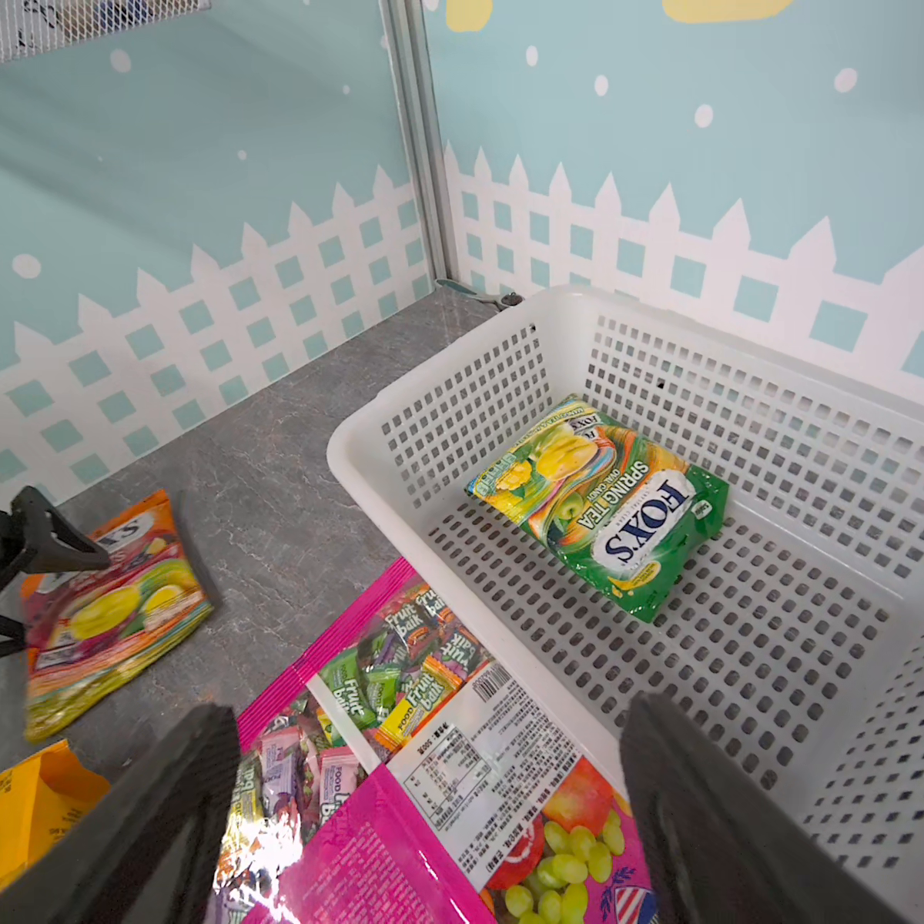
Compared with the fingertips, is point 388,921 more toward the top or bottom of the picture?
Bottom
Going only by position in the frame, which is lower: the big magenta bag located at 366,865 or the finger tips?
The big magenta bag located at 366,865
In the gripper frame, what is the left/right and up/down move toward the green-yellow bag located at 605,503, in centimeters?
Right 13.0 cm and down 12.0 cm
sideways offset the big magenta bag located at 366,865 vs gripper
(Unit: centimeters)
Left 3.1 cm
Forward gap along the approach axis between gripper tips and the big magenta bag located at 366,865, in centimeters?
7.4 cm
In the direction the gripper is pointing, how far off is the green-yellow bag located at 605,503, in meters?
0.269 m
